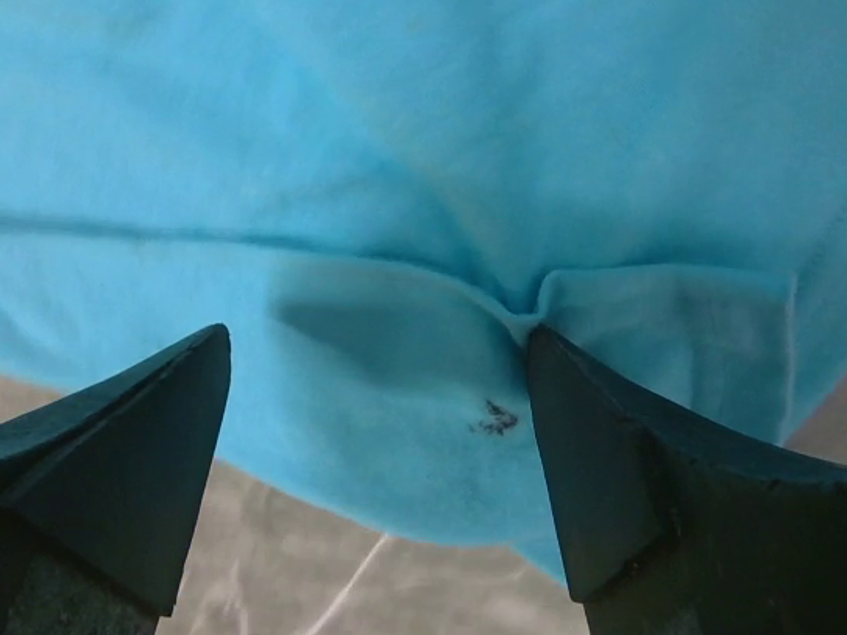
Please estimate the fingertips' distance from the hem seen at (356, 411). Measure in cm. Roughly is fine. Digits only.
3
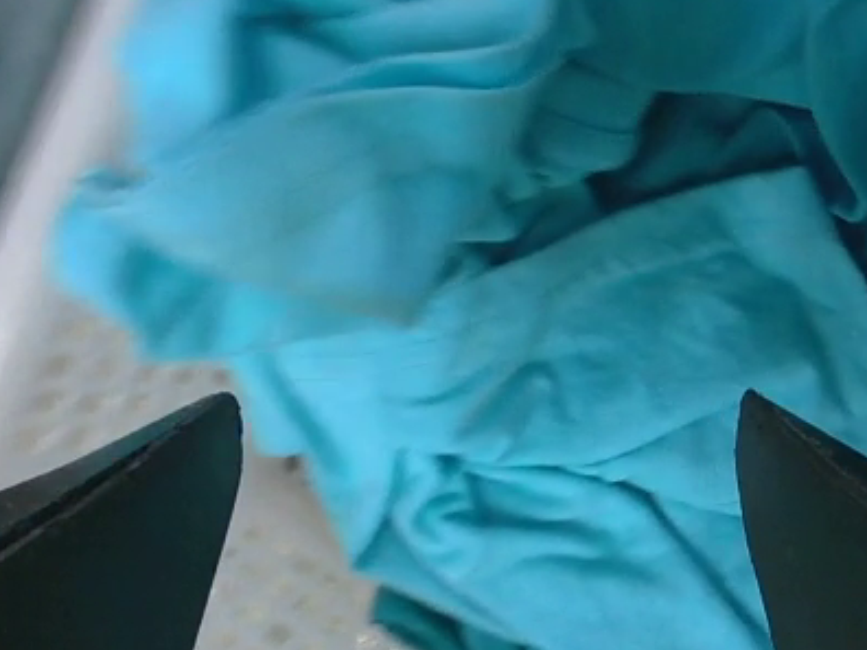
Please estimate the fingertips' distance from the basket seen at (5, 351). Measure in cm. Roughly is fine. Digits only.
13
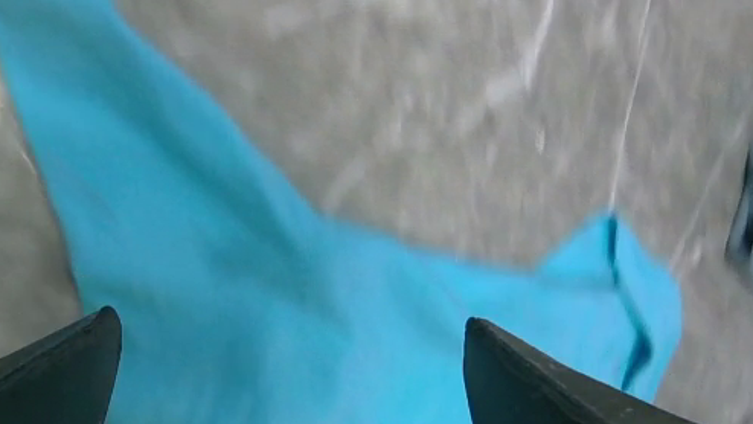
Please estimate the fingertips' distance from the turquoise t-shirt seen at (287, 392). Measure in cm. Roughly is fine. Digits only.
15
